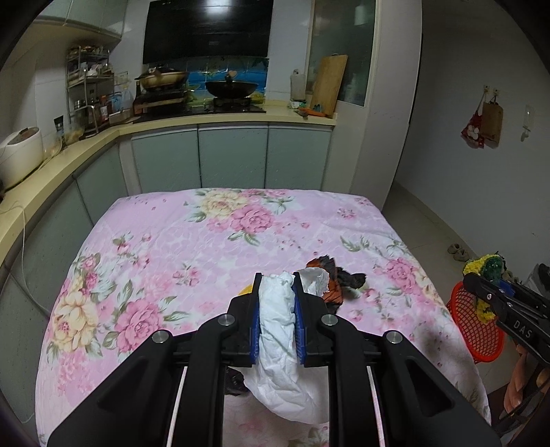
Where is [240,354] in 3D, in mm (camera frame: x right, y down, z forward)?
(-12, 44, 64)

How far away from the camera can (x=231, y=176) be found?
1125 millimetres

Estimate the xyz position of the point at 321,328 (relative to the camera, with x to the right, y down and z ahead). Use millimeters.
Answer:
(18, 39, 74)

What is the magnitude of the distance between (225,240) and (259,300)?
26.0 cm

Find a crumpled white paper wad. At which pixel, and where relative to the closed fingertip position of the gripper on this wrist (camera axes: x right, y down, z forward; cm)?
(280,330), offset (0.3, 1.3, -3.9)

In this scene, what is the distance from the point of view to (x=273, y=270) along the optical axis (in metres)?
0.311

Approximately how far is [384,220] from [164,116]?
1117 mm

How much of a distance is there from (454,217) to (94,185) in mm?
2661

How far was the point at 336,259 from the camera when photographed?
0.339 metres

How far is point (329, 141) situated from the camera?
1139 mm

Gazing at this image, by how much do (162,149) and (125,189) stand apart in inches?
12.50

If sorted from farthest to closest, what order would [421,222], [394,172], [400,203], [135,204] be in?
[400,203], [421,222], [394,172], [135,204]

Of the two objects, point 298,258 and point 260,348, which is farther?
point 298,258

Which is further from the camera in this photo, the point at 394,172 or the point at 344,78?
the point at 394,172

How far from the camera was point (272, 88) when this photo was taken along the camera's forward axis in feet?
4.374

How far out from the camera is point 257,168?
1.139 metres

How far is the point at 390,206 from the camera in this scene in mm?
1920

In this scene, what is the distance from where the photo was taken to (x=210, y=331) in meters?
0.070
